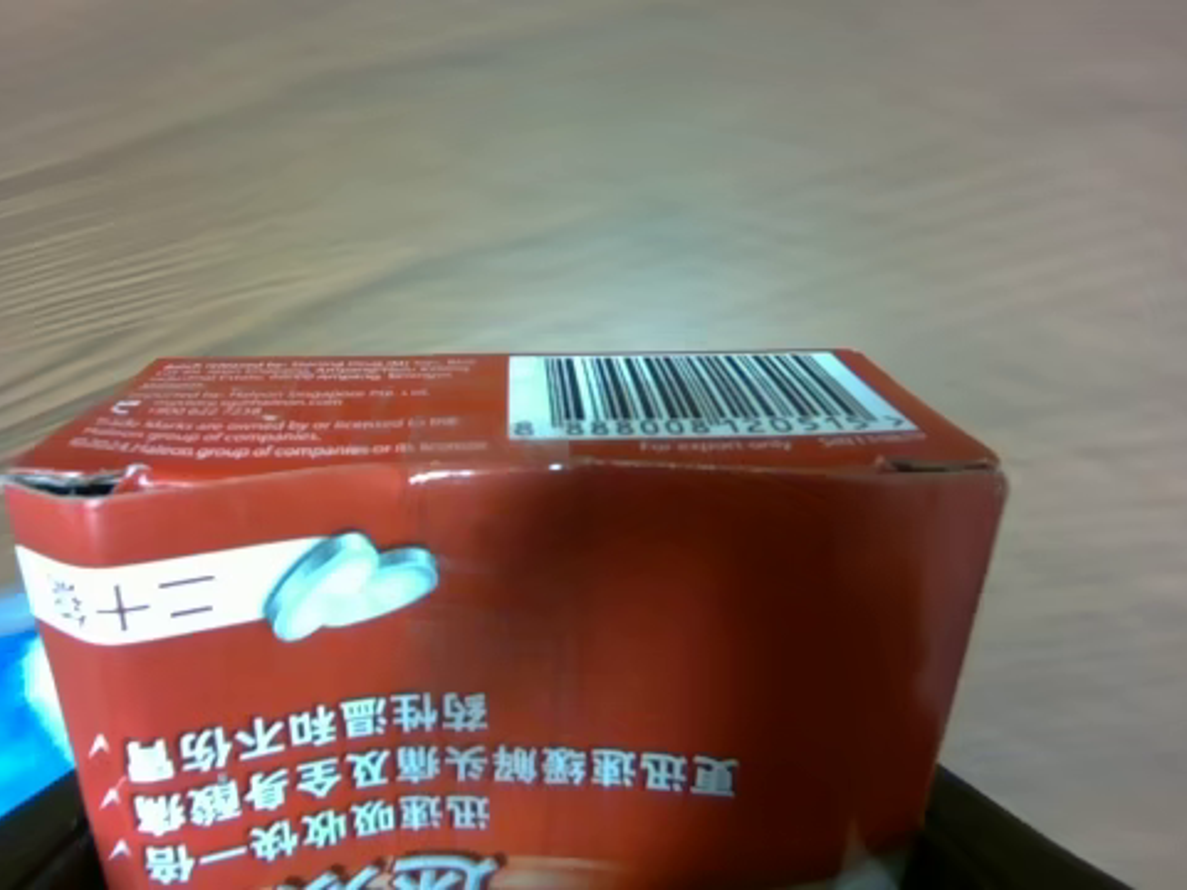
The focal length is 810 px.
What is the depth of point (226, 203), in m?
0.372
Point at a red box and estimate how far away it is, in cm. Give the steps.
Pixel: (505, 616)
Endpoints: (42, 628), (972, 616)
Apparent span = √((972 - 42)² + (628 - 616)²) = 930 px
Real span ≈ 7.3 cm
Depth = focal length · real span / apparent span = 810 · 7.3 / 930 = 6.4 cm
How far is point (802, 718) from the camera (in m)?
0.064
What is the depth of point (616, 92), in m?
0.341
